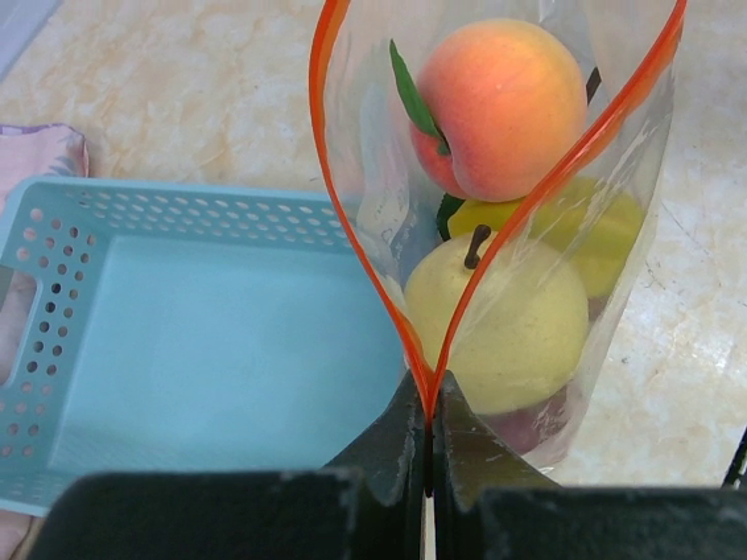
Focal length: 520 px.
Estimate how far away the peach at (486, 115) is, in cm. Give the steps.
Real size ~ 7.0 cm
Endpoints: (429, 176), (558, 40)
Size in the image = sqrt((558 - 429)**2 + (176 - 40)**2) = 187 px
Distance = focal length * real size / size in the image = 520 * 7.0 / 187 = 19.5 cm
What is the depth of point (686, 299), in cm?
35.5
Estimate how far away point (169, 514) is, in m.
0.033
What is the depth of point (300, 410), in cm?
36.8
